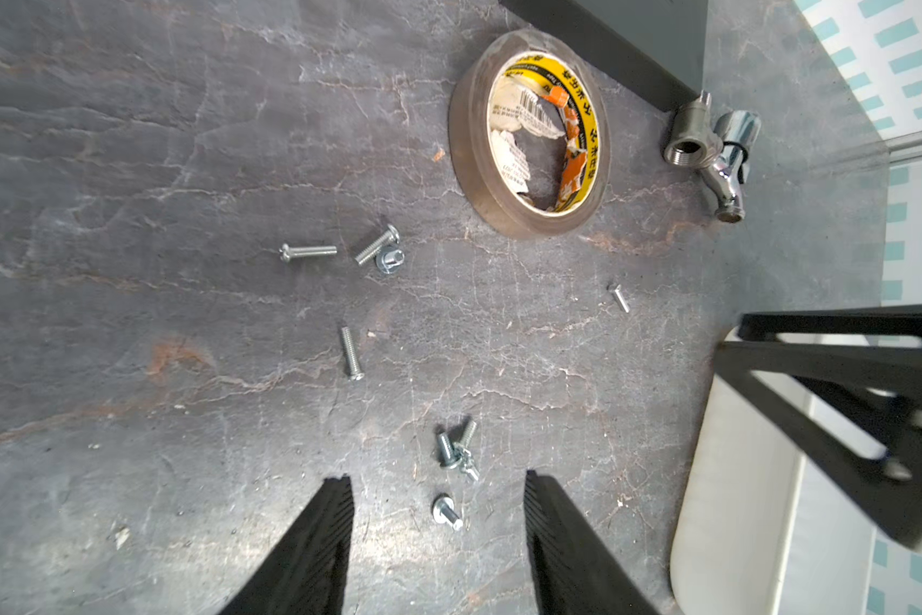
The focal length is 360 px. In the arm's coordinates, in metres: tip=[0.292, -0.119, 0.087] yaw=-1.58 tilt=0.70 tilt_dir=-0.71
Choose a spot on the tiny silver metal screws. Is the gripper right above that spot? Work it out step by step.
Tiny silver metal screws: at (352, 351)
Going straight down, the gripper lands at: (352, 425)
Gap right in the image ≈ -0.001 m
Gap up in the image ≈ 0.031 m
Image right, in the arm's axes = (cos(yaw), sin(yaw)) = (cos(-1.58), sin(-1.58)) = (-0.009, -1.000)
Image up, in the arm's axes = (-sin(yaw), cos(yaw)) = (1.000, -0.009)
Move = gap right × image right + gap up × image up = -0.001 × (-0.009, -1.000) + 0.031 × (1.000, -0.009) = (0.031, 0.001) m
New position = tip + move = (0.292, -0.119) + (0.031, 0.001) = (0.323, -0.118) m
Distance to move = √(0.031² + 0.001²) = 0.031 m
Lined up (within 0.02 m)? 0.031 ≥ 0.02, so no
